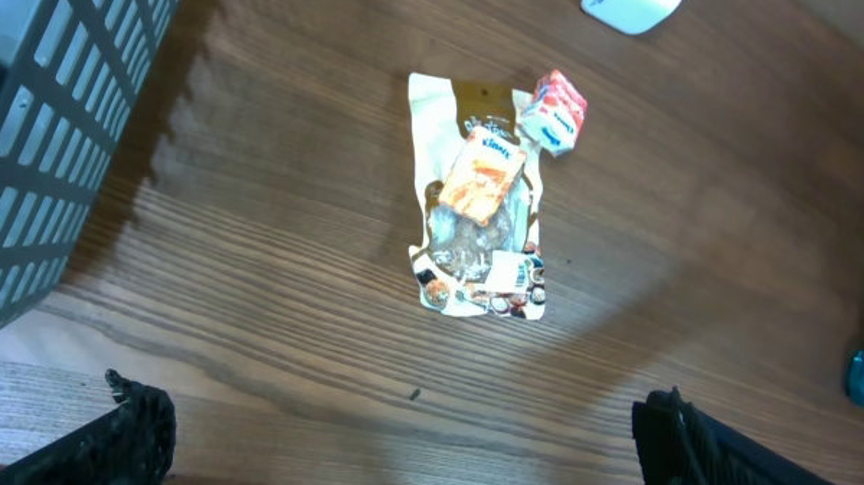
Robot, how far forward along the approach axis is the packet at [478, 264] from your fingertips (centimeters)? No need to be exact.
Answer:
31 centimeters.
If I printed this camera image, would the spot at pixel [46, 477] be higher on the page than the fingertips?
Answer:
No.
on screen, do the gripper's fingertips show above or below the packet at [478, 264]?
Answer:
Below.
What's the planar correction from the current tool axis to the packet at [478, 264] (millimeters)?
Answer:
66 millimeters to the right; 128 millimeters down.
